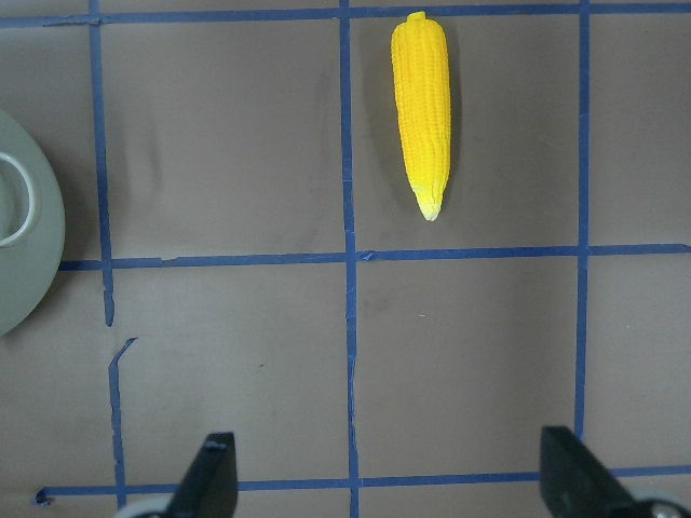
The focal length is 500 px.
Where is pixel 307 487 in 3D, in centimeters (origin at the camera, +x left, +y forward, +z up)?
(4.2, 52.7, -23.9)

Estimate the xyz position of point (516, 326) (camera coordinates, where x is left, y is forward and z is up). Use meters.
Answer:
(-0.174, 0.514, -0.067)

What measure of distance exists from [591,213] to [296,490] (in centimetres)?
41.7

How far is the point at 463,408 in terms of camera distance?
0.521m

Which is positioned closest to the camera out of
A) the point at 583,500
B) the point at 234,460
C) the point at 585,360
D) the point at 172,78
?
the point at 583,500

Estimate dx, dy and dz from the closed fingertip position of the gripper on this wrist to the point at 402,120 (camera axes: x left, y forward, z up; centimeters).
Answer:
(-3.8, 29.9, 18.7)

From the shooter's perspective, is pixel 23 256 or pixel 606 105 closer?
pixel 23 256

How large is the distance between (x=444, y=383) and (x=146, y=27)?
0.458m

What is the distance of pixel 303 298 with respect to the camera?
50.7 cm

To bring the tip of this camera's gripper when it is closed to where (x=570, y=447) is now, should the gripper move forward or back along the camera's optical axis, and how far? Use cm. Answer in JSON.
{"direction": "back", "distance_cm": 3.1}

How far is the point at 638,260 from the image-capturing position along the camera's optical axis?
509mm

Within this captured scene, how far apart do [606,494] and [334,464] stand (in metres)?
0.451

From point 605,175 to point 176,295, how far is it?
0.446 meters

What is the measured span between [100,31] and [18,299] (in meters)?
0.262

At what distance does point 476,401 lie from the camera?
0.521 m

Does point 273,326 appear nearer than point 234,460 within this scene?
No

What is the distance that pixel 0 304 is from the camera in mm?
428

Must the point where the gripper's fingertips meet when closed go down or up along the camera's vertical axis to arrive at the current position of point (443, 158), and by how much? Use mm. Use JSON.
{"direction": "up", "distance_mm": 151}

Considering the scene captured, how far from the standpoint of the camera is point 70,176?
49.0 cm

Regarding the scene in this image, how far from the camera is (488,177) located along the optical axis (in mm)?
498

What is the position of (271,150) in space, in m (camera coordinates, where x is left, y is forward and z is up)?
(0.074, 0.492, 0.108)

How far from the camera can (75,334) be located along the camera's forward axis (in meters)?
0.506

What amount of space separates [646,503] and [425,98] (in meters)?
0.396

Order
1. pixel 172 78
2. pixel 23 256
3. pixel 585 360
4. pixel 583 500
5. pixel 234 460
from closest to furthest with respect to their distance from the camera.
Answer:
pixel 583 500
pixel 234 460
pixel 23 256
pixel 172 78
pixel 585 360

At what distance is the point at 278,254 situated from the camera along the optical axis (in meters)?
0.502

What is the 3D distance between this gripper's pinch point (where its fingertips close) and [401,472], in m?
0.404

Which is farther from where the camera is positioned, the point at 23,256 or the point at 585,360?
the point at 585,360
